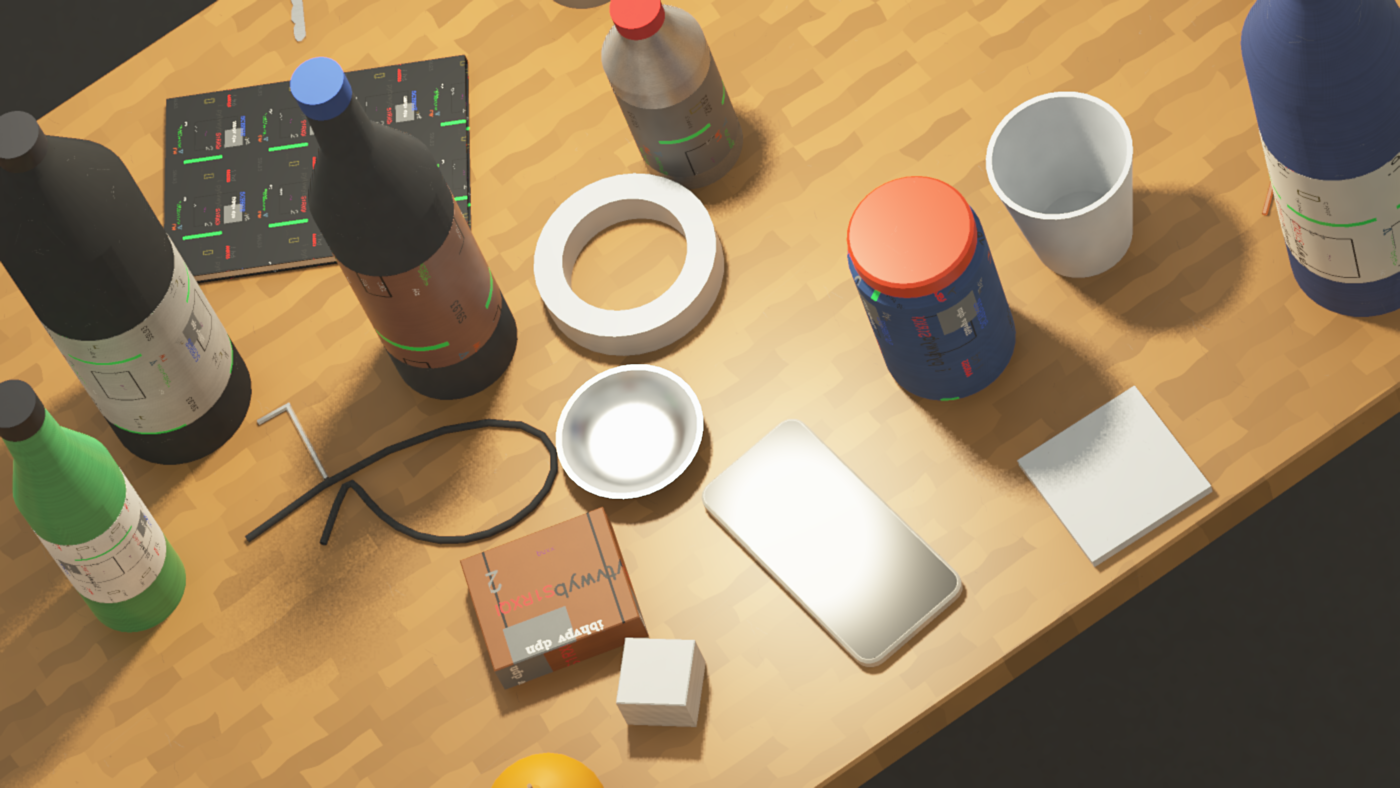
Depth of the bottle at (116, 296) from the viewer (m)? 2.93
Estimate the distance between the camera and the hex key at (301, 434). (in m) 3.08
Not the pixel distance, the real one: how far is the hex key at (301, 434) from the bottle at (116, 296) (m)? 0.20
What's the camera's distance to point (840, 62) (m)? 3.12
Estimate the camera's range to point (224, 147). (in m) 3.18
Depth estimate for point (160, 370), please. (in m) 3.00
depth from camera for the box at (553, 598)
(in m) 2.96
